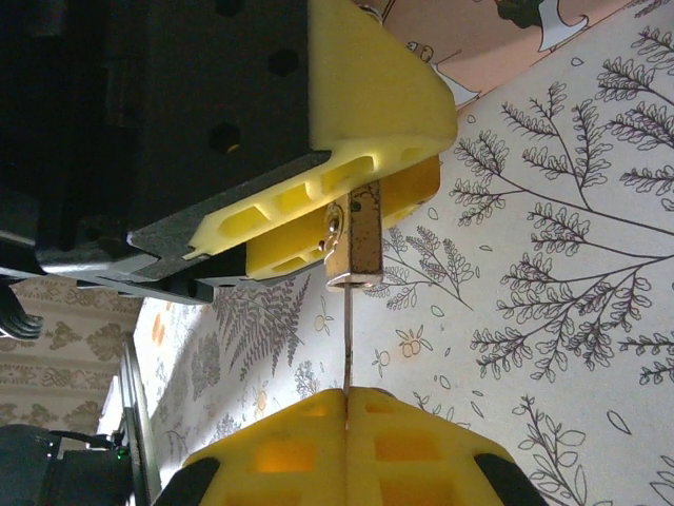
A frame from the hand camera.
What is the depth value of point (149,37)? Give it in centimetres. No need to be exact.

8 centimetres.

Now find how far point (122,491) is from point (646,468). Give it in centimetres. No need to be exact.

47 centimetres.

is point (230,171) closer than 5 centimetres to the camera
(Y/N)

N.

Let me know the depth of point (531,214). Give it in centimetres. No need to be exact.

12 centimetres.

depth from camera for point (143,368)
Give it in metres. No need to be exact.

0.52 metres.

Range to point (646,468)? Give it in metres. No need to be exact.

0.08 metres.

